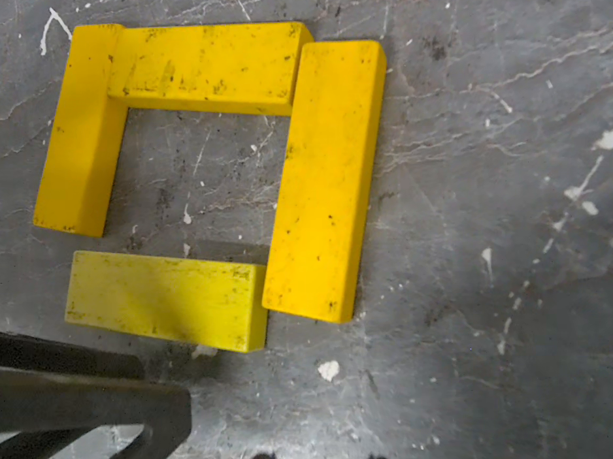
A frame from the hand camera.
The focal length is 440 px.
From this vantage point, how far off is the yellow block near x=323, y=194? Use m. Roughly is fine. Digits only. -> 0.15
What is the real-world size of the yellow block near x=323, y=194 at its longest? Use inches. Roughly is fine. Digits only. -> 3
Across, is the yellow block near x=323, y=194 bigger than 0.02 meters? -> yes
